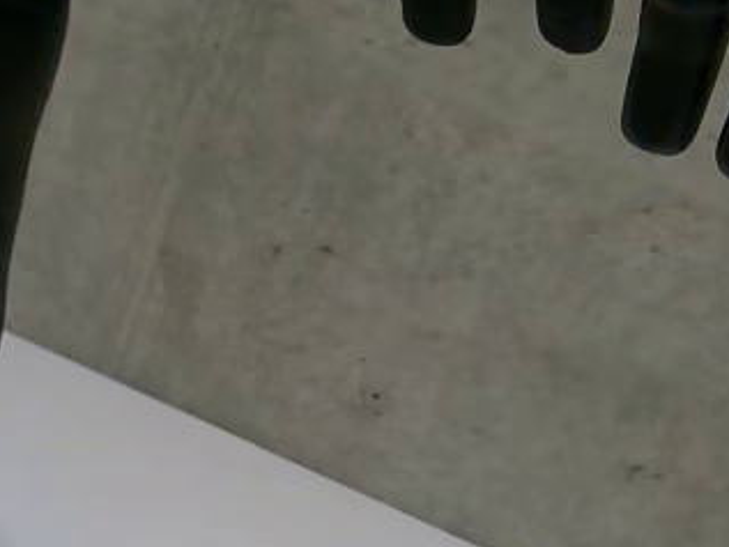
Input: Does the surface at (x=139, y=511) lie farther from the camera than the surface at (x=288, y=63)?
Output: Nope
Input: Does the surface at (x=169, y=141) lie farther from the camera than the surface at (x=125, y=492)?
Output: Yep
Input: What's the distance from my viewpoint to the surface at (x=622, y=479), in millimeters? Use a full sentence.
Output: The range from the camera to the surface at (x=622, y=479) is 661mm.
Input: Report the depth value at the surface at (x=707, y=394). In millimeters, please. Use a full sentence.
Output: The distance from the camera to the surface at (x=707, y=394) comes out to 639mm.
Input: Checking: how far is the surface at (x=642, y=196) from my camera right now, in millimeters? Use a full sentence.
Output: The distance from the camera to the surface at (x=642, y=196) is 634mm.
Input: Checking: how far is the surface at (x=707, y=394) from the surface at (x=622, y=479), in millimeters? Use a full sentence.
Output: The actual distance between the surface at (x=707, y=394) and the surface at (x=622, y=479) is close to 89mm.
